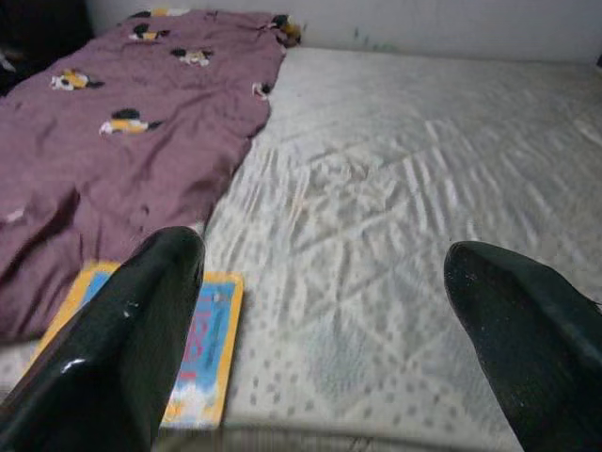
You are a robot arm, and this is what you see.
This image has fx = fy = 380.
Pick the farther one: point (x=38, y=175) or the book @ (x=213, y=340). point (x=38, y=175)
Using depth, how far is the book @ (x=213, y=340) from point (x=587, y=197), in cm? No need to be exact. 69 centimeters
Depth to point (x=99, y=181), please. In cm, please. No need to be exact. 60 centimeters
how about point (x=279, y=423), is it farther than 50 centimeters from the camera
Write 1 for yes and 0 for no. 0
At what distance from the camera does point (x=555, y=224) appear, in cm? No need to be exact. 60 centimeters
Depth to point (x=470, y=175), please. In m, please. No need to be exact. 0.71 meters
